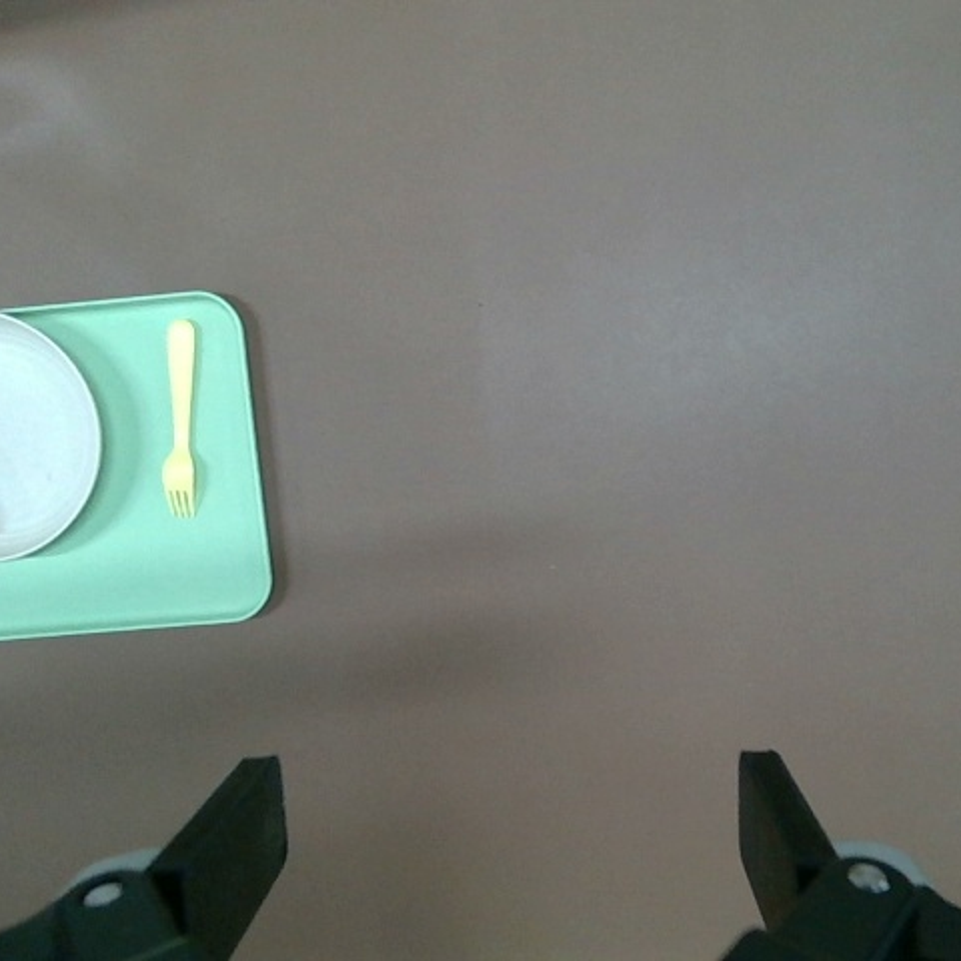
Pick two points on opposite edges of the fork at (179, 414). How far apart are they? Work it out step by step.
Physical span ~ 15.7 cm
Opposite edges: (179, 321), (179, 517)
Apparent span = 517 - 321 = 196 px
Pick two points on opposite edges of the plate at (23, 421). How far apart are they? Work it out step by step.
Physical span ~ 19.4 cm
Opposite edges: (10, 317), (10, 559)
Apparent span = 559 - 317 = 242 px
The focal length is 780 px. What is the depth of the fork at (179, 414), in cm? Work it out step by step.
Distance from the camera = focal length * physical span / apparent span = 780 * 15.7 / 196 = 62.5 cm
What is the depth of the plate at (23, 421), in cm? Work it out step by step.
Distance from the camera = focal length * physical span / apparent span = 780 * 19.4 / 242 = 62.5 cm
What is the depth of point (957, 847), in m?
0.63
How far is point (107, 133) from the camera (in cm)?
60.5
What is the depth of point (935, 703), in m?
0.62
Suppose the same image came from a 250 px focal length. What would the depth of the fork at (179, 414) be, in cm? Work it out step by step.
Distance from the camera = focal length * physical span / apparent span = 250 * 15.7 / 196 = 20.0 cm
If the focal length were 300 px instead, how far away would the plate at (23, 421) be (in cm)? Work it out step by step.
Distance from the camera = focal length * physical span / apparent span = 300 * 19.4 / 242 = 24.0 cm
